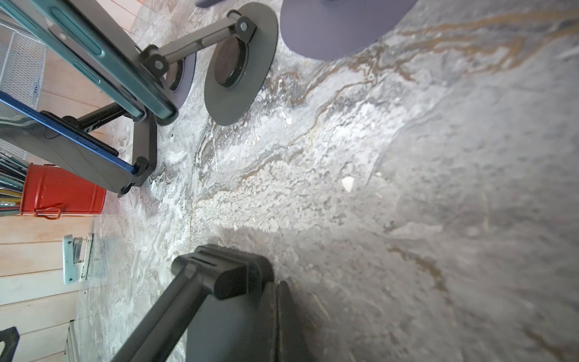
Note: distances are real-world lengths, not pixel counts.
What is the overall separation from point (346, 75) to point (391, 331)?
0.09 m

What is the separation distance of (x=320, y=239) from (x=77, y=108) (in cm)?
81.9

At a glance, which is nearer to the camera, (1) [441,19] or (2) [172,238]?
(1) [441,19]

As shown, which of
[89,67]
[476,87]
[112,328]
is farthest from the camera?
[112,328]

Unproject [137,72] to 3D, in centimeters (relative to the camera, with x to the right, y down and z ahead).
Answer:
(-6.9, -4.9, 10.1)

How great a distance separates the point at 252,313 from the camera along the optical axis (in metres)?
0.10

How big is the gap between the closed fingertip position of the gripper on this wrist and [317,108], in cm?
8.5

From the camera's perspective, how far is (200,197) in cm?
16.5

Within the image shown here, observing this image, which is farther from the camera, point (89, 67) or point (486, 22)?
point (89, 67)

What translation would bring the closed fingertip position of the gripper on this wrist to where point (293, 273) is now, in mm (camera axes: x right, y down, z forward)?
(10, -8, 2)

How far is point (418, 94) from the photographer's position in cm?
7.1

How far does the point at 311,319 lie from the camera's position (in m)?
0.09

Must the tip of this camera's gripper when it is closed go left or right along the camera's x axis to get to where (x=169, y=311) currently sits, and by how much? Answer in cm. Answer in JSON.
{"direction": "left", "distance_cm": 4.8}

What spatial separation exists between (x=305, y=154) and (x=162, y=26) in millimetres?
340

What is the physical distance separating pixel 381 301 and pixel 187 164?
174 mm

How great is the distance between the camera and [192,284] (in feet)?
0.33

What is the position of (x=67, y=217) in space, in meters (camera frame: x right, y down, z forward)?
(-0.599, 0.110, 0.585)

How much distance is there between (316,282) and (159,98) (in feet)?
0.40

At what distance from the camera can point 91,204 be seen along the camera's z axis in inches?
17.24

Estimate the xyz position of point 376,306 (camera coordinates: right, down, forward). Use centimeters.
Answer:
(3.6, 4.3, 7.1)

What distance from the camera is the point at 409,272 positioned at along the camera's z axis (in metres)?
0.07

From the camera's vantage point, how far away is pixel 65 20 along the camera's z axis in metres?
0.08

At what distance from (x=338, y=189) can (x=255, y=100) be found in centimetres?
7.9

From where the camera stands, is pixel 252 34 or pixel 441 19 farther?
pixel 252 34

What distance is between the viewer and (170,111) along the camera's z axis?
0.12 meters

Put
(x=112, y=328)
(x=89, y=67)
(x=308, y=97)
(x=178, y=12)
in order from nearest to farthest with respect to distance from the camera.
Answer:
(x=308, y=97) → (x=89, y=67) → (x=178, y=12) → (x=112, y=328)

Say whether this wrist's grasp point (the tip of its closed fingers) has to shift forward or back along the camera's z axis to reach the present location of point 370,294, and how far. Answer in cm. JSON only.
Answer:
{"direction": "back", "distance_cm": 2.1}
